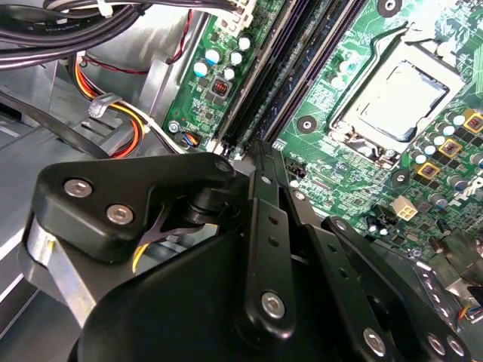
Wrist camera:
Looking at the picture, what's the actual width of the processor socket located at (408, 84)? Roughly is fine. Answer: 5 centimetres
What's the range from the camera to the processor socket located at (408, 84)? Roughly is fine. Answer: 17 centimetres
